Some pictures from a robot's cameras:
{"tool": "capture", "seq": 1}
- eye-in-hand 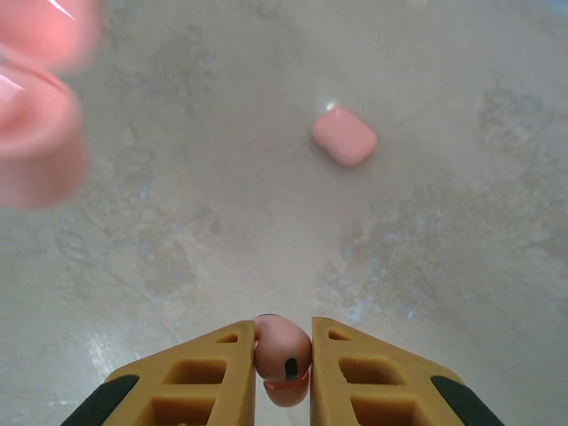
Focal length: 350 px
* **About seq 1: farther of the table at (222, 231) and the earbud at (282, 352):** table
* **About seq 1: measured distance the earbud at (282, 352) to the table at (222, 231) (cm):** 24
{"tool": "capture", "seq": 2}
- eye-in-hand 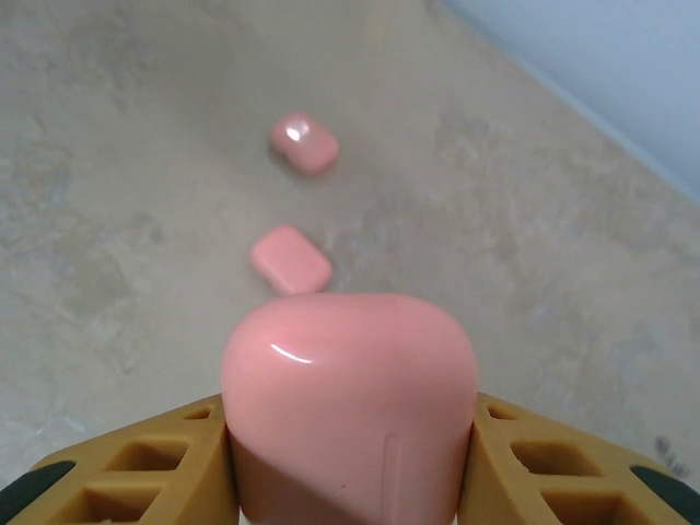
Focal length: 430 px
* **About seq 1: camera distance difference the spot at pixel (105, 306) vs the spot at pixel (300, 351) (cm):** 21
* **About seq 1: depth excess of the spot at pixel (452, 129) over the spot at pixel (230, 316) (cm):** 6
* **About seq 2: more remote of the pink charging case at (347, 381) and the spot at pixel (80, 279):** spot at pixel (80, 279)
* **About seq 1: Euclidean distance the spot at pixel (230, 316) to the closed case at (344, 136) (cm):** 19
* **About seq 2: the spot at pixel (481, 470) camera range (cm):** 7
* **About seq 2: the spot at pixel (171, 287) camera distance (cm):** 31
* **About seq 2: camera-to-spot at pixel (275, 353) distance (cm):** 7
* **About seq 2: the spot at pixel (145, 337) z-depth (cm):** 29
